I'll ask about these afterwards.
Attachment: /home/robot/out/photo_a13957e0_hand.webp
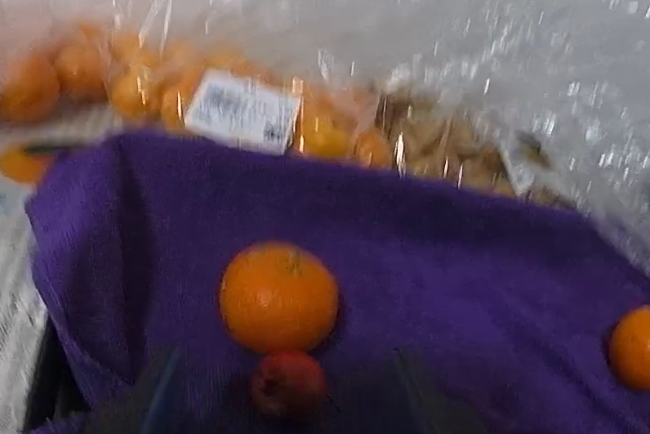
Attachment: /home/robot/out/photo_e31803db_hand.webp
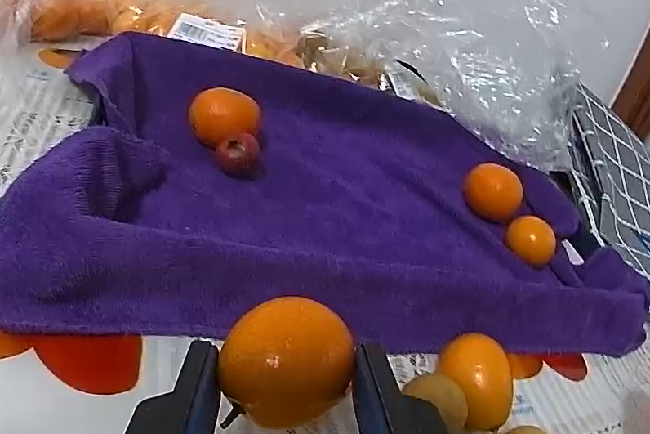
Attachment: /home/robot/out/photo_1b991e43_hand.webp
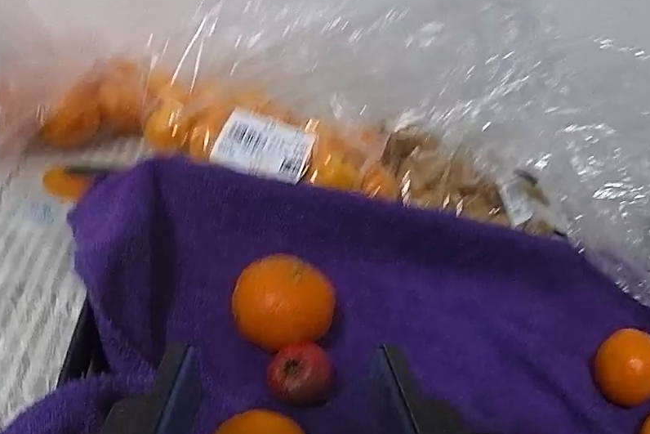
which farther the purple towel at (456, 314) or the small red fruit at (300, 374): the purple towel
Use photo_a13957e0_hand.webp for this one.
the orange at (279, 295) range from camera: 162 mm
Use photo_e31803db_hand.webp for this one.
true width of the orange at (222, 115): 39 mm
